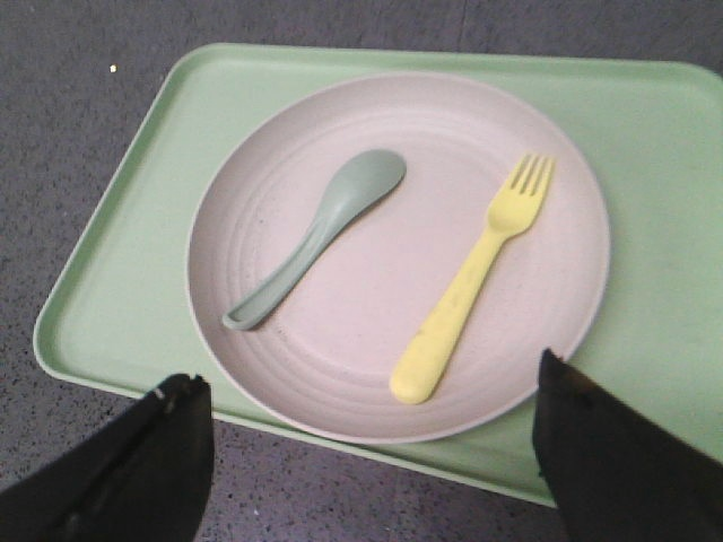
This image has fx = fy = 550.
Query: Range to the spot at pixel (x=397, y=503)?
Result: 10.4 in
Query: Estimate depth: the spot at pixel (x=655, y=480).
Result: 2.9 in
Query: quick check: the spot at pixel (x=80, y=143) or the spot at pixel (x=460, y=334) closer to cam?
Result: the spot at pixel (x=460, y=334)
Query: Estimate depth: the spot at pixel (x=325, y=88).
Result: 13.8 in
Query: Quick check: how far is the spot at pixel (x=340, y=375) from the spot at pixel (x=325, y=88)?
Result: 7.0 in
